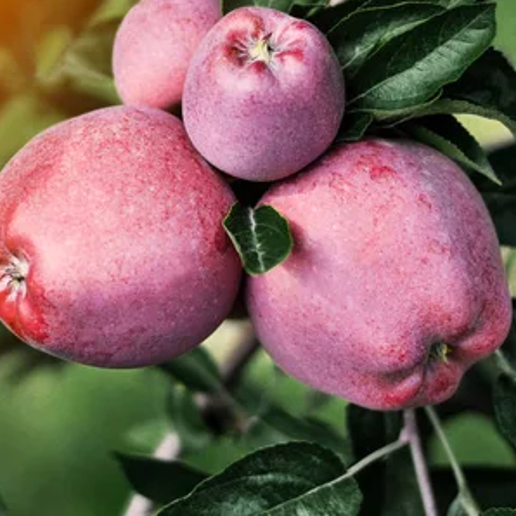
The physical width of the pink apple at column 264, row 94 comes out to 2 in.
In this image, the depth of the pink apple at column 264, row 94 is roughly 19 in.
